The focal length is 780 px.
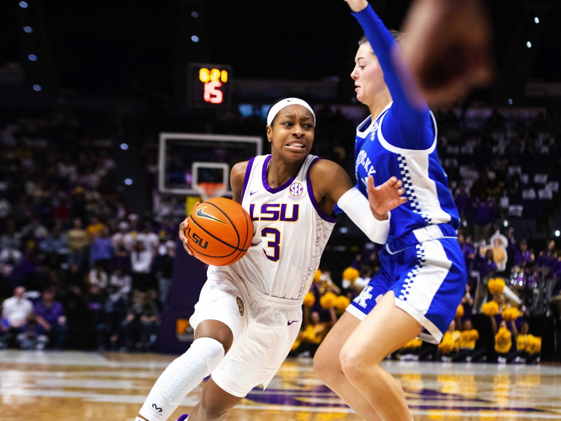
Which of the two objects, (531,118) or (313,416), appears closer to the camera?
(313,416)

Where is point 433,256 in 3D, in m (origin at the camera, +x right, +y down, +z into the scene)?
(0.68, 0.20, 3.44)

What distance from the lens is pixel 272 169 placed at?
166 inches

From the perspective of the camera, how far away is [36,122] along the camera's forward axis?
81.7 feet

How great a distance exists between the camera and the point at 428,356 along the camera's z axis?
1461 centimetres

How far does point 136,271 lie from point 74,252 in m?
1.93

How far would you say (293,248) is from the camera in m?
4.13

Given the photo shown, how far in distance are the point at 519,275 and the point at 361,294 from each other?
11916 millimetres

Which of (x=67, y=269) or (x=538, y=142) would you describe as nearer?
(x=67, y=269)

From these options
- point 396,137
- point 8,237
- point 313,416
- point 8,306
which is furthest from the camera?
point 8,237

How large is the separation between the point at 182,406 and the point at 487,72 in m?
6.00

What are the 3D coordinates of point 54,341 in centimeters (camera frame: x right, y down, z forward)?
(-430, 250, 1491)

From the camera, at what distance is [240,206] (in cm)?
403

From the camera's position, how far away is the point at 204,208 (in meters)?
4.01

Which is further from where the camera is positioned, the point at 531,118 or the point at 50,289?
the point at 531,118

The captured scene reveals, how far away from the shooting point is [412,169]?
3.49 meters

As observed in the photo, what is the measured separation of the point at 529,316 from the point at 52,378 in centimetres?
892

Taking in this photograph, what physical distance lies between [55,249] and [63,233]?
2.30 ft

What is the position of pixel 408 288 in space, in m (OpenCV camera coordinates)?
(0.56, 0.34, 3.37)

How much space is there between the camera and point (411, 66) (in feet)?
4.01

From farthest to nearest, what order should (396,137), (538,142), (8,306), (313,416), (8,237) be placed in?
(538,142)
(8,237)
(8,306)
(313,416)
(396,137)

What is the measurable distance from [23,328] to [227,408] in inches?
462

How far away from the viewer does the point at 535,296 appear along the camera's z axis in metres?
14.4
